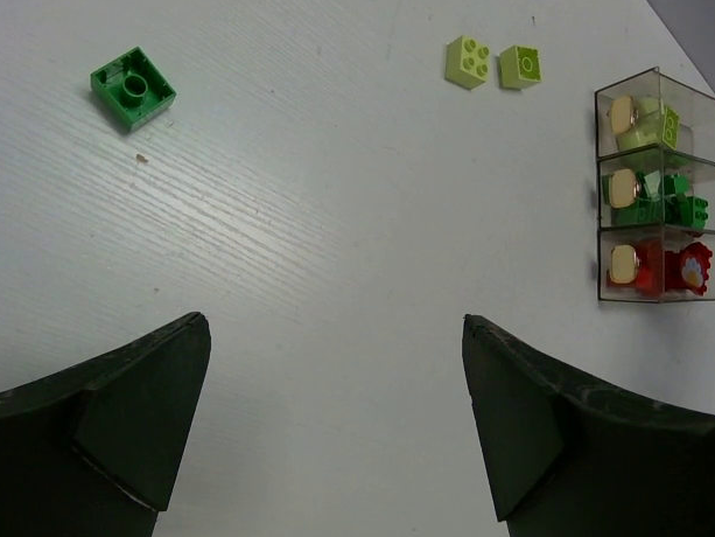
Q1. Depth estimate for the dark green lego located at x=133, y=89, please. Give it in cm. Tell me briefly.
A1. Roughly 26.2 centimetres.

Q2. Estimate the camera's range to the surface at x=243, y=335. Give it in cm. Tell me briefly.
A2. Somewhere near 30.3 centimetres.

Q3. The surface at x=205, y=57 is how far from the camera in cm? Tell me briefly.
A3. Somewhere near 29.6 centimetres.

